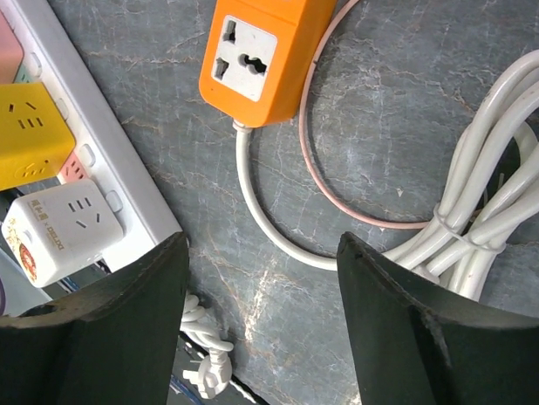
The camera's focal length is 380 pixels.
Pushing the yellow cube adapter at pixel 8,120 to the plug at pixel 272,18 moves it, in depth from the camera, closer
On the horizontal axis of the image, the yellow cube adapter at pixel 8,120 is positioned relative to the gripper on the left.
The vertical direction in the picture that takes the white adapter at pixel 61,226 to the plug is up.
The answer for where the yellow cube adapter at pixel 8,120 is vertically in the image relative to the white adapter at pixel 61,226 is up.
